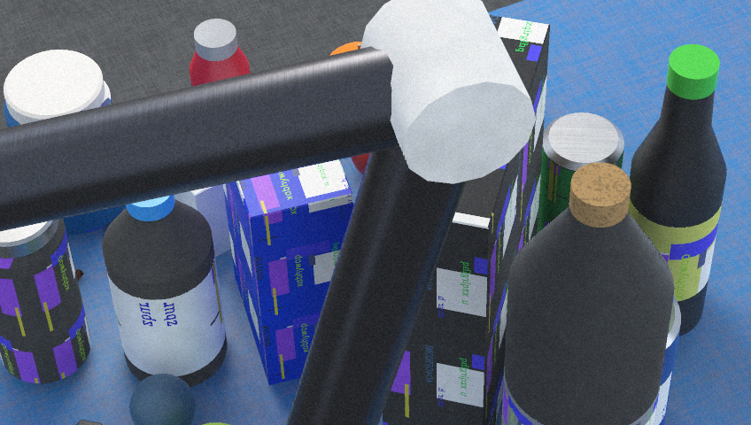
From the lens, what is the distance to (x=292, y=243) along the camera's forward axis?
3.693 feet

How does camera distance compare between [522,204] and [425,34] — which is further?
[522,204]

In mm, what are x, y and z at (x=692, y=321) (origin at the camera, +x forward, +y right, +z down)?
(1240, 215, 74)

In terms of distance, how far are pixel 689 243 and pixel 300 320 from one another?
25.4cm

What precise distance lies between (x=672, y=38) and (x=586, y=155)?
29.9cm

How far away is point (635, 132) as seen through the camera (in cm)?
137.1

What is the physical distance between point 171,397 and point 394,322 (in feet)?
1.119

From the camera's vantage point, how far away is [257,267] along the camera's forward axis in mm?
1132

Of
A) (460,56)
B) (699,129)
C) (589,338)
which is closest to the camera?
(460,56)

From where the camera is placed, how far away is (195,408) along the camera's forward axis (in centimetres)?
118.8

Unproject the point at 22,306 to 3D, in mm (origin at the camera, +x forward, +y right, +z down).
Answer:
(1162, -224, 60)

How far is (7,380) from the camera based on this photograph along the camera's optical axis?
4.045 ft

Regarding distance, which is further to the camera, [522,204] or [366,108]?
[522,204]

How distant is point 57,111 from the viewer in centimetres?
122.9

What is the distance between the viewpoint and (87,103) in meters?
1.234

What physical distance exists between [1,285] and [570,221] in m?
0.400

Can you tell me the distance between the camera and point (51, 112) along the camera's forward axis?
1.228 metres
